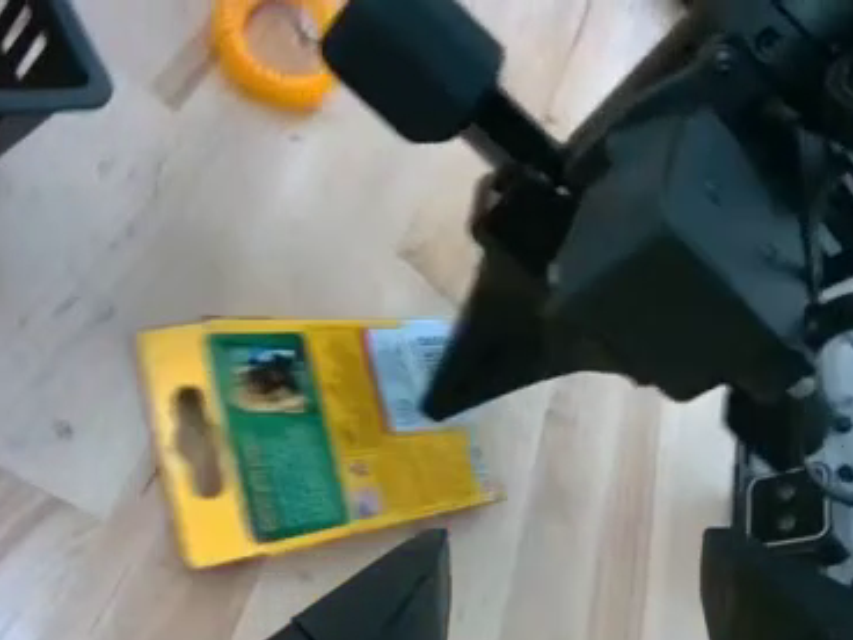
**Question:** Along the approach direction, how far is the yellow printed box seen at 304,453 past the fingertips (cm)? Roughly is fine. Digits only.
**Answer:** 12

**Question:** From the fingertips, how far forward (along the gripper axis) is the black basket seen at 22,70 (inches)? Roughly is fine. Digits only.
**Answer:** 4

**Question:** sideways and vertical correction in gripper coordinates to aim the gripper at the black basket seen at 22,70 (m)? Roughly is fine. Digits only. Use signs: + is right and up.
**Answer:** -0.13, 0.07

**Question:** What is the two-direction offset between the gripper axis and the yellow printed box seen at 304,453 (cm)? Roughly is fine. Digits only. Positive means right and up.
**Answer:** -7, -3

